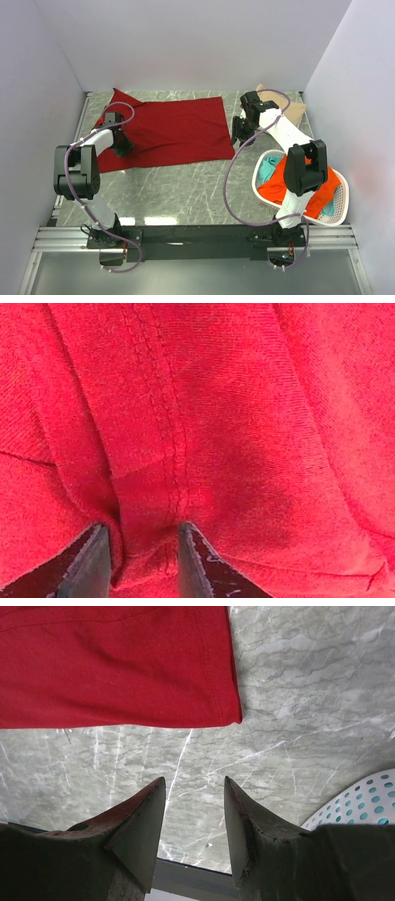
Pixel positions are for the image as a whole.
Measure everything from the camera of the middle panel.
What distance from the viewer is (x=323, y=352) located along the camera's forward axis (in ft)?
0.48

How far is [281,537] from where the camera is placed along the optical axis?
15.8 centimetres

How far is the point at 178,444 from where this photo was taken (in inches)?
5.70

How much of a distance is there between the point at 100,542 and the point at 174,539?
4.4 centimetres

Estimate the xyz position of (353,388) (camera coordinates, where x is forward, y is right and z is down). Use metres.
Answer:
(0.154, 0.051, -0.020)

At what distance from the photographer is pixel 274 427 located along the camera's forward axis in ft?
0.48

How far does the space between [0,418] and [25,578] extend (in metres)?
0.06

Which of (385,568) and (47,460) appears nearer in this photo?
(47,460)

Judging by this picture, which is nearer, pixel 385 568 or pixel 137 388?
pixel 137 388

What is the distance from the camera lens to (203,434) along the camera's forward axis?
146 millimetres

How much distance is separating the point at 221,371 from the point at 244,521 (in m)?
0.05

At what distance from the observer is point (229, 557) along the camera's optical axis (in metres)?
0.16

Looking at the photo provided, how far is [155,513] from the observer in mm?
149

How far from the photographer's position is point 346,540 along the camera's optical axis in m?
0.17

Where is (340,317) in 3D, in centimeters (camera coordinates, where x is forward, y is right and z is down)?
(14.4, 4.4, -4.1)

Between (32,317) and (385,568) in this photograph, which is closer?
(32,317)
